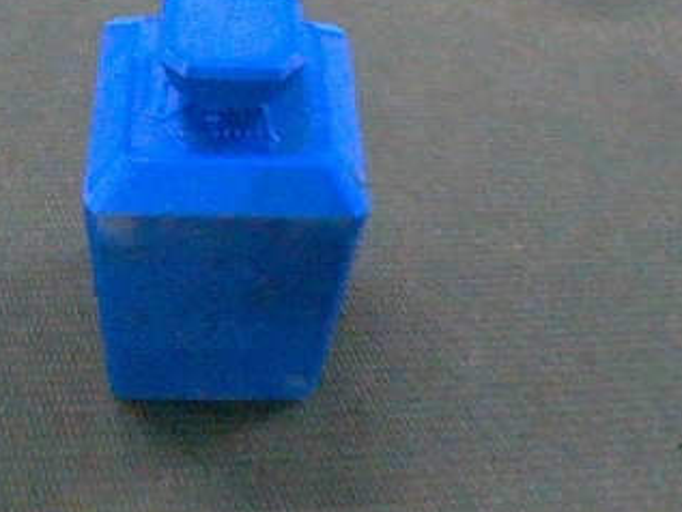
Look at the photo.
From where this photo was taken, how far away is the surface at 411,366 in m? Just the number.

0.208

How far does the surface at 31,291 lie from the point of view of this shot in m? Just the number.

0.204

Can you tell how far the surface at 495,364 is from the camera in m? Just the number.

0.213

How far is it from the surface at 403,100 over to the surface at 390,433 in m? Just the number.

0.109

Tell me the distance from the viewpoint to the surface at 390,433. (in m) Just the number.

0.198

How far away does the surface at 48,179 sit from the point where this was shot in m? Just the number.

0.225

